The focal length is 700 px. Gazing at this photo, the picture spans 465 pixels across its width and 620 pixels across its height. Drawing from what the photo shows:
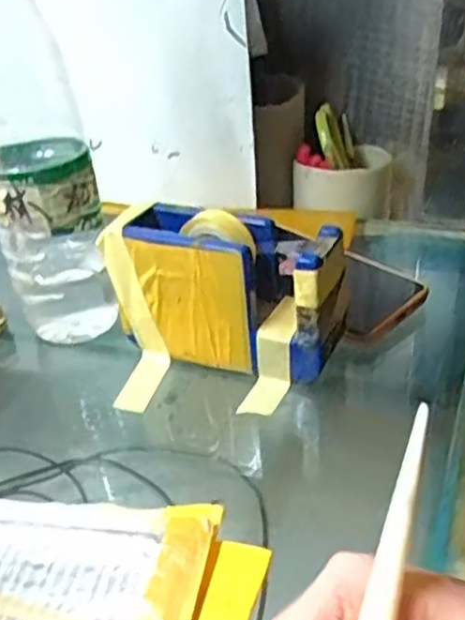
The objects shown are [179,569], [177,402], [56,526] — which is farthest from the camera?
[177,402]

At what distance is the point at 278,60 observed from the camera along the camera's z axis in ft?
2.103

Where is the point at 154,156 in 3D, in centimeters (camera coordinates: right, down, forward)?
(-6.5, -12.6, 62.8)

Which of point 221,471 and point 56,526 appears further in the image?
point 221,471

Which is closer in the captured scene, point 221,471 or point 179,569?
point 179,569

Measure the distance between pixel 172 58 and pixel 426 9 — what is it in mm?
198

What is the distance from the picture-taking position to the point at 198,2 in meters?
0.543

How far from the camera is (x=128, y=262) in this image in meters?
0.418

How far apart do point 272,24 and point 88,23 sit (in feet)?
0.506

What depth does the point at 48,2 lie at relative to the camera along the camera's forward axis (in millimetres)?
600

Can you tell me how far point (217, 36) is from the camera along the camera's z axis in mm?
548

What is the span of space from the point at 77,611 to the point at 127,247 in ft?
0.684

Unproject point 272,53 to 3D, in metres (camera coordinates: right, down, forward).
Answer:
(0.036, -0.214, 0.639)

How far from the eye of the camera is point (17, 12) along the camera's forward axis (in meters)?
0.404

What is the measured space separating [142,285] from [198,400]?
268mm

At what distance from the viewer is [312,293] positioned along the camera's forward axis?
369 millimetres

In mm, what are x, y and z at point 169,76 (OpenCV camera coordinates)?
(-48, -177, 584)

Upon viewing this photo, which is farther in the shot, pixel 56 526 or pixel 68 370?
pixel 68 370

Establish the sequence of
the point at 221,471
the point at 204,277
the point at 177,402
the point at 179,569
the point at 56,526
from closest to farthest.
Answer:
the point at 179,569
the point at 56,526
the point at 204,277
the point at 221,471
the point at 177,402

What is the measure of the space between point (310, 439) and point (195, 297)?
4.41 inches

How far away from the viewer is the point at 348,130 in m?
0.667

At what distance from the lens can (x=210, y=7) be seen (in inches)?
21.22

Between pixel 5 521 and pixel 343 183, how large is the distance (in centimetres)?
39.5
